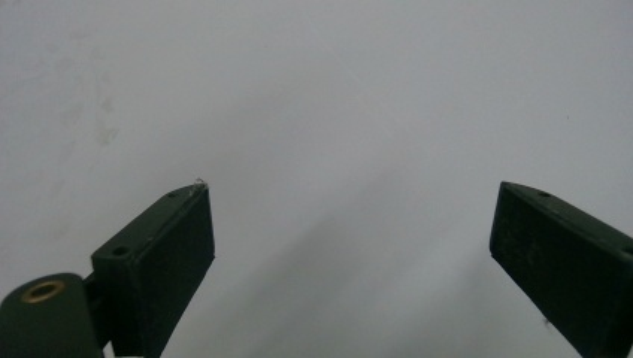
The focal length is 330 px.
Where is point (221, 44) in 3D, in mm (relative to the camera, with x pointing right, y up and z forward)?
(-61, 87, 207)

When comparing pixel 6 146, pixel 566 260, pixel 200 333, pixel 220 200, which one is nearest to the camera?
pixel 566 260

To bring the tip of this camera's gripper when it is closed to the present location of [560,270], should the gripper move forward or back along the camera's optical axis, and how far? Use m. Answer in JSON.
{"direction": "back", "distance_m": 0.040}

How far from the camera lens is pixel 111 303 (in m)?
0.062

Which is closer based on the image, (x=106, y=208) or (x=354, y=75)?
(x=106, y=208)

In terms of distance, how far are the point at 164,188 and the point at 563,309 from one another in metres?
0.163

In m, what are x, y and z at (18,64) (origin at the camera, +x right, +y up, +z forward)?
(-0.192, 0.074, 0.208)

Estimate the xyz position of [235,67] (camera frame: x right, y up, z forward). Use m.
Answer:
(-0.050, 0.068, 0.197)

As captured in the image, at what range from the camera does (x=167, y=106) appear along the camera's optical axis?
0.187 metres

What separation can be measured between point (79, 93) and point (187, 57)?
6.7cm

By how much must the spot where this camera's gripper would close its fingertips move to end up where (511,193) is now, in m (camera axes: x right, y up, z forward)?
(0.043, 0.004, -0.026)

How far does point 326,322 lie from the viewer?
0.132 metres

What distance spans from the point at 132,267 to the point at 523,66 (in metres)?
0.214

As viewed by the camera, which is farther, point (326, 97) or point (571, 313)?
point (326, 97)

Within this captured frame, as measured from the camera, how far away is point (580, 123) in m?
0.167

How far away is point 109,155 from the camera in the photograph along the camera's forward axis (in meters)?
0.174

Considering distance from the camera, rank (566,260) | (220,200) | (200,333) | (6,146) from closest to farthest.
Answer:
(566,260)
(200,333)
(220,200)
(6,146)

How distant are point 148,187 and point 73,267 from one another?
4.8 centimetres

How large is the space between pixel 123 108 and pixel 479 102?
0.664 feet

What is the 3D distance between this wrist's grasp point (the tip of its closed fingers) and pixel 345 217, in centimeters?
4.0

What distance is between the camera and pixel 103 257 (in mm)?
60

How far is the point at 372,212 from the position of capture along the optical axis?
0.500ft

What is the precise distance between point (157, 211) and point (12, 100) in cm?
19.5

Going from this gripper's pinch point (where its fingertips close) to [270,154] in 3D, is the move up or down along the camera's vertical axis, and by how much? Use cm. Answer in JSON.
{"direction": "up", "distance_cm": 2.0}

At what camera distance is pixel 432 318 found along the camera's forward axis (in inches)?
5.16

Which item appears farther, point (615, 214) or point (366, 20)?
point (366, 20)

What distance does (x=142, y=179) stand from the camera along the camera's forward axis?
0.548 ft
